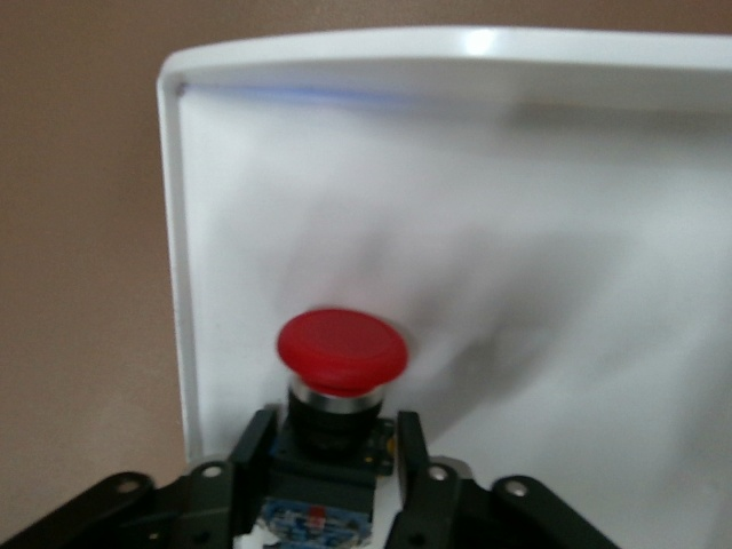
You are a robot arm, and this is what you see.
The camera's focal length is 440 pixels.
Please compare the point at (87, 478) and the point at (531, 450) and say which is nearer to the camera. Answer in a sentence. The point at (531, 450) is closest.
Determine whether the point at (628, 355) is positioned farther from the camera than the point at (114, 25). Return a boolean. False
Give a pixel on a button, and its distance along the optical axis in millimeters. (343, 349), 131 millimeters
